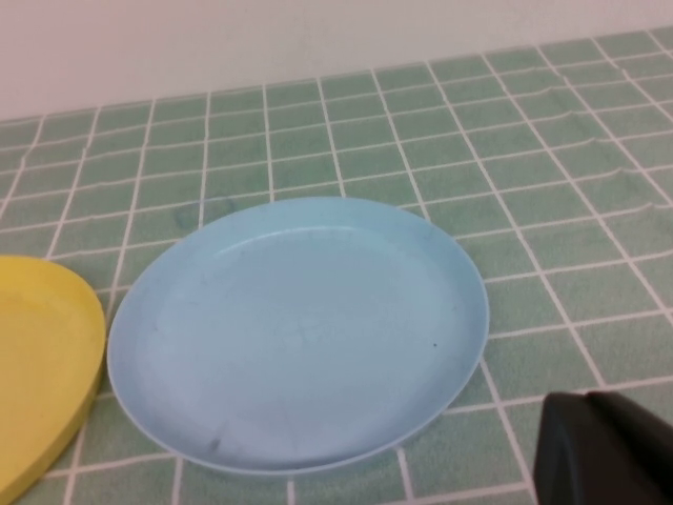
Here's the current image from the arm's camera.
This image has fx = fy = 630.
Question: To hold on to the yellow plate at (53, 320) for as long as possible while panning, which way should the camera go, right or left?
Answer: left

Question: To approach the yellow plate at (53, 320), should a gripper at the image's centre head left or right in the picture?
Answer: left

